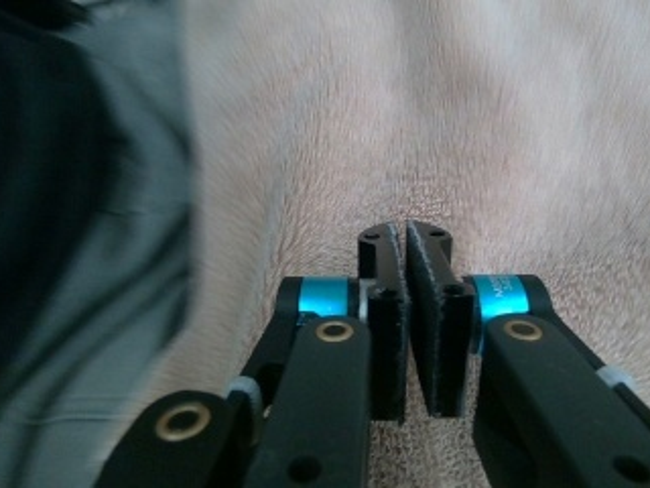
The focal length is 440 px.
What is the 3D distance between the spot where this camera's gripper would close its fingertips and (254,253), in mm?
63

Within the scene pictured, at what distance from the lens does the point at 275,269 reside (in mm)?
148

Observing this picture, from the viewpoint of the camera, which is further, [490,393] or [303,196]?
[303,196]

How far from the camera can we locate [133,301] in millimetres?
242

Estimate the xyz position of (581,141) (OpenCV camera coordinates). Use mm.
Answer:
(94, -37, 154)

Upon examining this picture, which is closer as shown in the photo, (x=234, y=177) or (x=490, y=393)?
(x=490, y=393)

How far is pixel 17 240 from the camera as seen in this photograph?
223 millimetres

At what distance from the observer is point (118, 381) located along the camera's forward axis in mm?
220

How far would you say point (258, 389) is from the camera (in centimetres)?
6.9

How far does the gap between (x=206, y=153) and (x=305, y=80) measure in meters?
0.050

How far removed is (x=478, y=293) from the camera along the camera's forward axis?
0.270ft

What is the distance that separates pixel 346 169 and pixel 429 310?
0.090 meters

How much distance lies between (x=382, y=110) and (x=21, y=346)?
209 mm

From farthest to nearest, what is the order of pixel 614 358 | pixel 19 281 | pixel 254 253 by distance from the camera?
pixel 19 281 → pixel 254 253 → pixel 614 358

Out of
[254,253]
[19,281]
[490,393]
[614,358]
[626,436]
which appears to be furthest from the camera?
[19,281]

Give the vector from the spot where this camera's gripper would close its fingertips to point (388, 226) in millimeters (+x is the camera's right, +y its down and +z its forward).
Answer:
(1, -11, 7)

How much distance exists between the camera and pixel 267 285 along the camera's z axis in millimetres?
144

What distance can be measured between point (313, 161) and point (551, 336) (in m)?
0.115

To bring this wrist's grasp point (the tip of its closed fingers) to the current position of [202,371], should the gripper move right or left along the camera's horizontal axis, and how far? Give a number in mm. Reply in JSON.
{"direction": "left", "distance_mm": 55}

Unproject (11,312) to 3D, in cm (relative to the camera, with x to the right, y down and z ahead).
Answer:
(-15.2, 3.3, 22.3)

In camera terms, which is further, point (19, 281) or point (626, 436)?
point (19, 281)

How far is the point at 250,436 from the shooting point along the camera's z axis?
0.063 m

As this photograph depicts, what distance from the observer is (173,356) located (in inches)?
5.92

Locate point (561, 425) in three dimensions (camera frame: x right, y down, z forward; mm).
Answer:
(28, 21, 50)

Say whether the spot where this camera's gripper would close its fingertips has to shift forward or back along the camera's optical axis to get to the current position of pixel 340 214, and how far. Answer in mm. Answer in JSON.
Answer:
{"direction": "forward", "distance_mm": 47}

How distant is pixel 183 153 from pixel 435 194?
0.184 meters

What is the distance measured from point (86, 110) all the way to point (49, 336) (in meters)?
0.133
